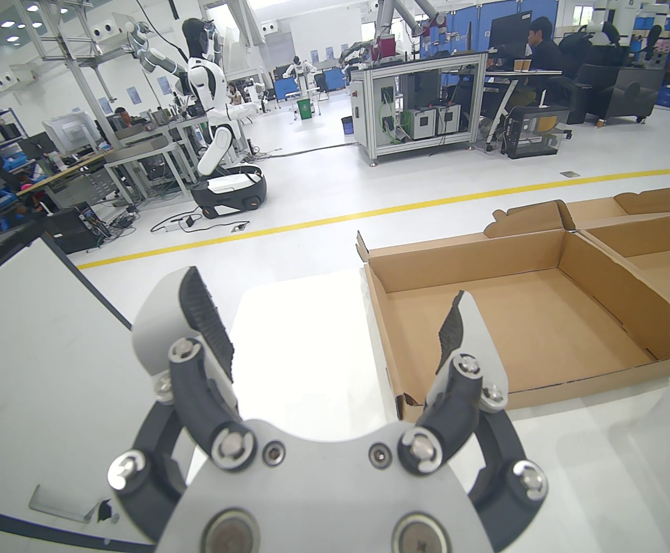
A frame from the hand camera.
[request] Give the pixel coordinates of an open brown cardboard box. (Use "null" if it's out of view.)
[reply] column 524, row 325
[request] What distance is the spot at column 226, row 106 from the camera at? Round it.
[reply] About 7 feet.
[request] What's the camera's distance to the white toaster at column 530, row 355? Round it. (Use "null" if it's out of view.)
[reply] null
